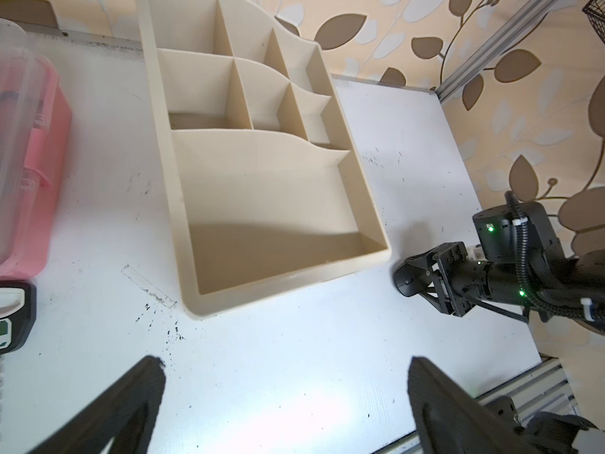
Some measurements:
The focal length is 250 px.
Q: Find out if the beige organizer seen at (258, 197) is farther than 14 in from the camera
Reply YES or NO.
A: NO.
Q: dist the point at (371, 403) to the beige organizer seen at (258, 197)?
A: 15.7 in.
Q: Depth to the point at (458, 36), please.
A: 25.5 in.
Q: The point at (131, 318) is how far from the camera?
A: 12.8 in.
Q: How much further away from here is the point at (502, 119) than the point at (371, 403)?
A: 10.9 in.
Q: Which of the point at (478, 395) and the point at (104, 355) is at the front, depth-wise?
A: The point at (104, 355).
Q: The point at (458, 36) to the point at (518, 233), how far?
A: 22.3 in.
